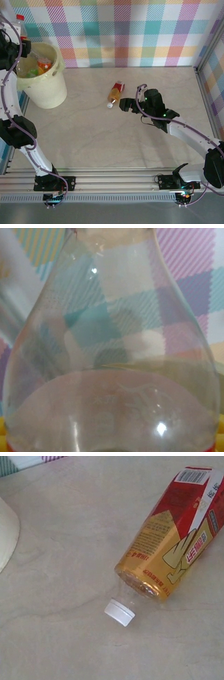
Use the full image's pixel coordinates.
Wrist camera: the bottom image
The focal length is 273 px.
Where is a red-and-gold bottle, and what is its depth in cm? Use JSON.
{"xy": [175, 535], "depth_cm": 26.7}
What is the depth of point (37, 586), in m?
0.44
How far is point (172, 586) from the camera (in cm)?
28.0
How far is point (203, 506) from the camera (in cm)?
26.6
